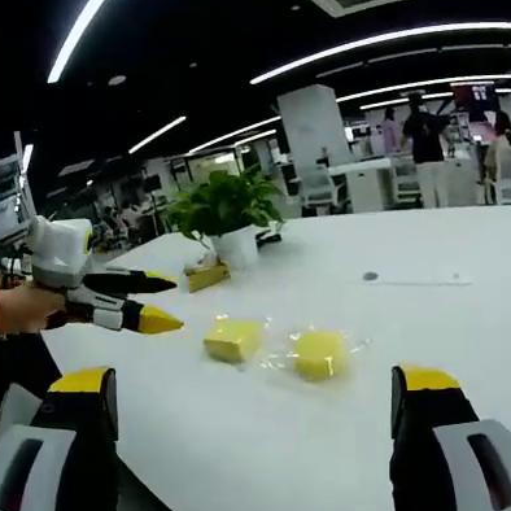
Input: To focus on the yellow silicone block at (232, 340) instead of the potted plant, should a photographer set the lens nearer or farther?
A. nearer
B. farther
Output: A
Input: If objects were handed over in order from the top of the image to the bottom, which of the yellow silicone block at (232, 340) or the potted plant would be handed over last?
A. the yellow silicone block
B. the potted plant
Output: A
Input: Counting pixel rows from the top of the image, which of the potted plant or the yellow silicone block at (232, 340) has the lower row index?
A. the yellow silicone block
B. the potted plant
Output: B
